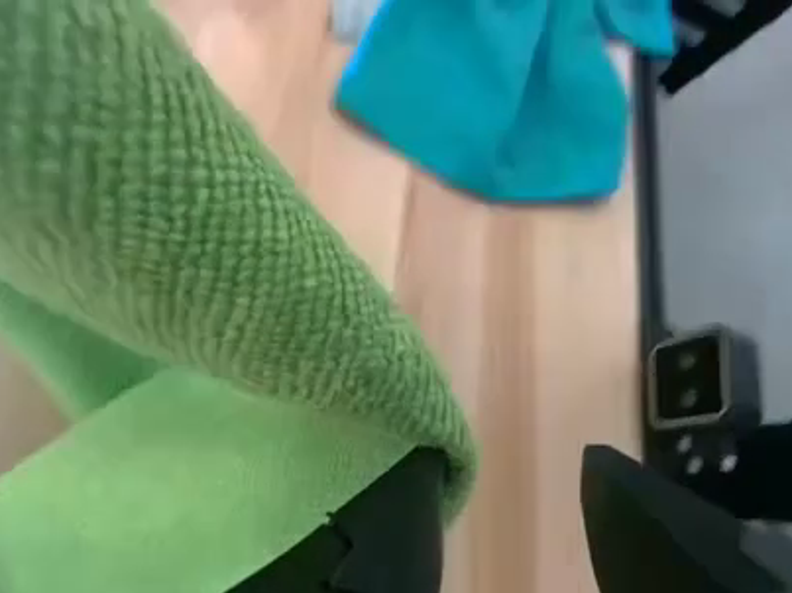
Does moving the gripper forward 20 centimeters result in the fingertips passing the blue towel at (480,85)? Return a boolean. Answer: False
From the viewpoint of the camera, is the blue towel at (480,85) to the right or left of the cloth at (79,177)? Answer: Right
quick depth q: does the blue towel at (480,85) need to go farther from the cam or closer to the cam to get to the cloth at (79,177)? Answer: Closer
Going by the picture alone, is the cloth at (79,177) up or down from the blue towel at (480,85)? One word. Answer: Down
